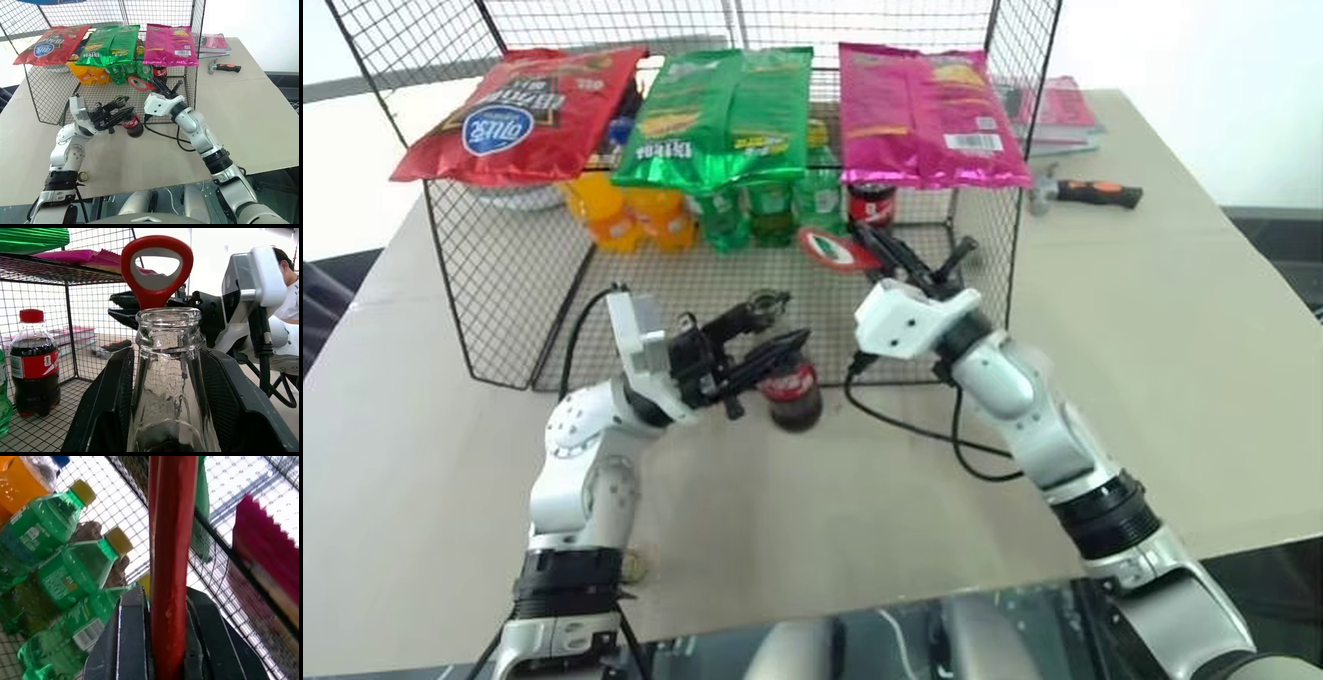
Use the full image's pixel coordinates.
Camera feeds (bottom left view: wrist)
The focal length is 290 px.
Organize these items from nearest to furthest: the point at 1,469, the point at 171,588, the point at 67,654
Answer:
the point at 171,588 < the point at 67,654 < the point at 1,469

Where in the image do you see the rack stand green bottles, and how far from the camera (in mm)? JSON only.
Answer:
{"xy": [56, 576], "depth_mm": 284}

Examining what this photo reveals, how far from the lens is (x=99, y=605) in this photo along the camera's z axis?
268mm

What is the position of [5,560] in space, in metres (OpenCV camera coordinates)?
(-0.160, -0.008, 0.306)

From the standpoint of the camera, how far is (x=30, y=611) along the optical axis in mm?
299

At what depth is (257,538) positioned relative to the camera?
12.0 centimetres

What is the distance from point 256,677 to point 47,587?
258mm

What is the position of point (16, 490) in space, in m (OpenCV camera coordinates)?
(-0.158, -0.092, 0.329)

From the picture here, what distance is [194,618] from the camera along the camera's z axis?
0.076m

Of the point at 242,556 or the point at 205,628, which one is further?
the point at 242,556

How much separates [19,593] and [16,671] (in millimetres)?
82

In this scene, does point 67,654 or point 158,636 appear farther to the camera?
point 67,654

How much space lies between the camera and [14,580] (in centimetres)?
32.1

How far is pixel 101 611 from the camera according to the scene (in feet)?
0.869

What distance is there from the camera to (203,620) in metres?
0.074

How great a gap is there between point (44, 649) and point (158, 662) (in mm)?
244

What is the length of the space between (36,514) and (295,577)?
263 mm

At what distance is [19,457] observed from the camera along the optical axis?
12.88 inches
